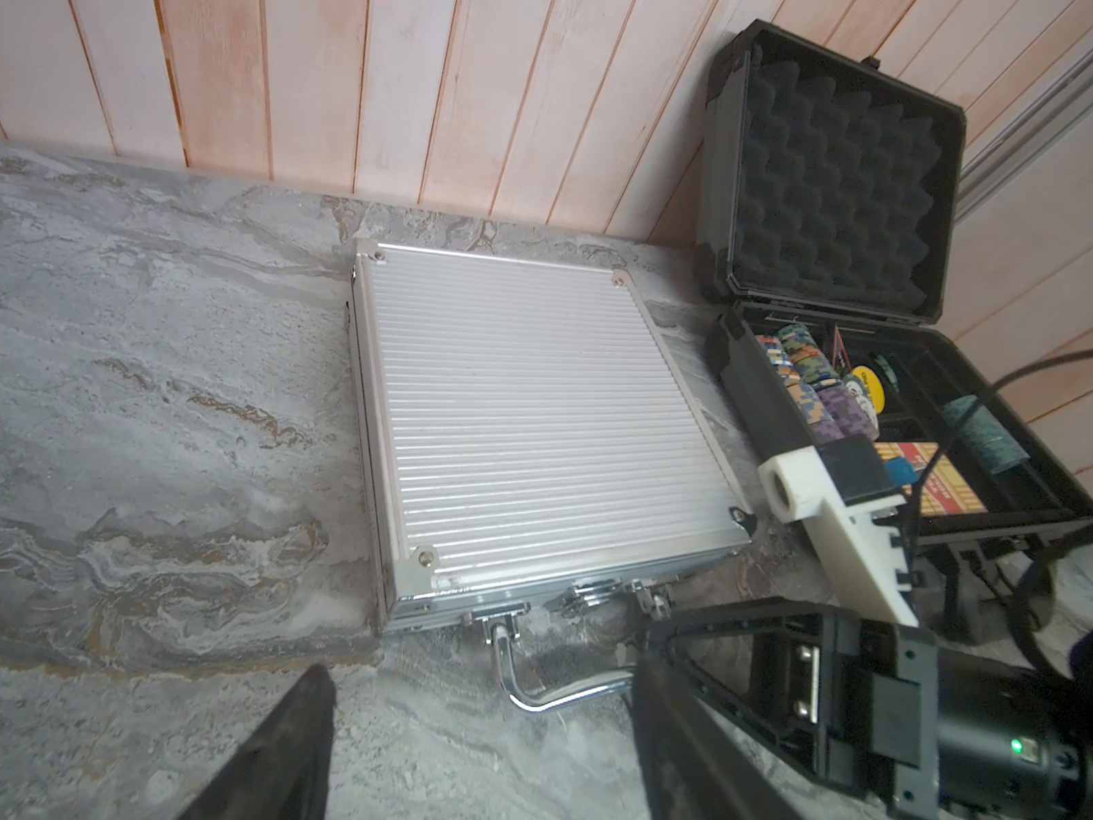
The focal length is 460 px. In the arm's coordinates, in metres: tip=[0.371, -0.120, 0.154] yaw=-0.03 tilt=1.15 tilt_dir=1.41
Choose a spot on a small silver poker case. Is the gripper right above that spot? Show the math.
Small silver poker case: pixel (542, 427)
Where the gripper would land: (394, 744)
Offset right in the image ~ 0.054 m
Offset up in the image ~ 0.127 m
Image right, in the arm's axes = (cos(yaw), sin(yaw)) = (cos(-0.03), sin(-0.03)) = (1.000, -0.030)
Image up, in the arm's axes = (-sin(yaw), cos(yaw)) = (0.030, 1.000)
Move = offset right * image right + offset up * image up = 0.054 * (1.000, -0.030) + 0.127 * (0.030, 1.000) = (0.058, 0.125) m
New position = tip + move = (0.371, -0.120) + (0.058, 0.125) = (0.429, 0.005) m
Length of the move = sqrt(0.058**2 + 0.125**2) = 0.138 m
Lined up (within 0.02 m)? 0.138 >= 0.02, so no
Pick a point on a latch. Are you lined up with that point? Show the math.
Latch: pixel (593, 594)
Where the gripper would land: (394, 744)
Offset right in the image ~ 0.085 m
Offset up in the image ~ 0.056 m
Image right, in the arm's axes = (cos(yaw), sin(yaw)) = (cos(-0.03), sin(-0.03)) = (1.000, -0.030)
Image up, in the arm's axes = (-sin(yaw), cos(yaw)) = (0.030, 1.000)
Move = offset right * image right + offset up * image up = 0.085 * (1.000, -0.030) + 0.056 * (0.030, 1.000) = (0.087, 0.053) m
New position = tip + move = (0.371, -0.120) + (0.087, 0.053) = (0.458, -0.067) m
Length of the move = sqrt(0.087**2 + 0.053**2) = 0.102 m
Lined up (within 0.02 m)? 0.102 >= 0.02, so no
